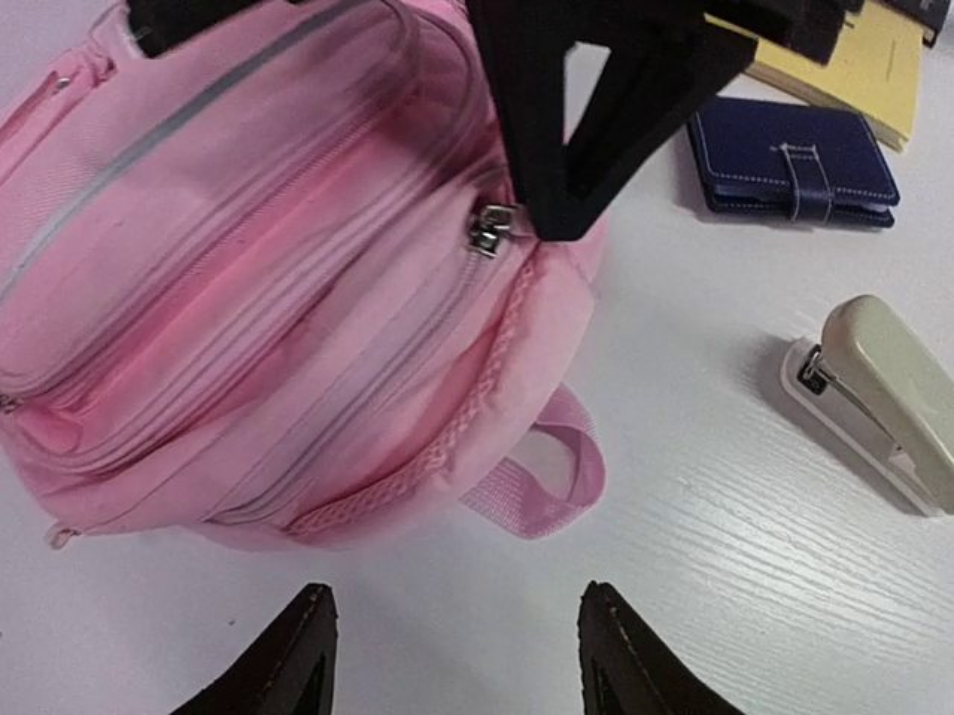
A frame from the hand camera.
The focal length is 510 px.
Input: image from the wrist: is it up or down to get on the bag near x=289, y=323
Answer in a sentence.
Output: It has to go up to point at the bag near x=289, y=323.
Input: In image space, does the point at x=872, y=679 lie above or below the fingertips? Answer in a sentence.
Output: The point at x=872, y=679 appears below the fingertips in the photo.
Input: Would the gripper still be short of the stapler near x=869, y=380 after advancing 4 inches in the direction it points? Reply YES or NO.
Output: NO
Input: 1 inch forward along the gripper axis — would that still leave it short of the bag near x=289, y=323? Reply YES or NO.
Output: YES
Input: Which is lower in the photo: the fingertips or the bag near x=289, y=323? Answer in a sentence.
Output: The fingertips are lower in the photo.
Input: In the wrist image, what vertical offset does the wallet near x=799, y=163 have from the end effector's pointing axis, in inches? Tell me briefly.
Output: Target offset 3 inches up.
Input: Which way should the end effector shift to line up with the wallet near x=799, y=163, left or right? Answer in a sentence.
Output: Pretty sure it's right.
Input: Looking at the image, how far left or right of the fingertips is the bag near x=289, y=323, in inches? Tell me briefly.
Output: Roughly 2 inches to the left for the bag near x=289, y=323.
